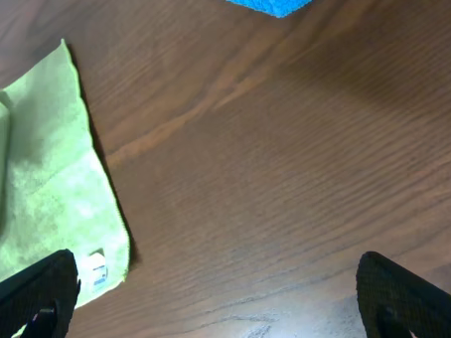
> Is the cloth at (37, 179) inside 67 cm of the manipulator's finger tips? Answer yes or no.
yes
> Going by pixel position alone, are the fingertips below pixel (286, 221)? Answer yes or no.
yes
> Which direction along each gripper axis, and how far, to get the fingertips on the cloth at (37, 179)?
left by 21.1 cm / down by 11.0 cm / forward by 26.2 cm
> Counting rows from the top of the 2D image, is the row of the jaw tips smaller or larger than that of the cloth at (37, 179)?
larger
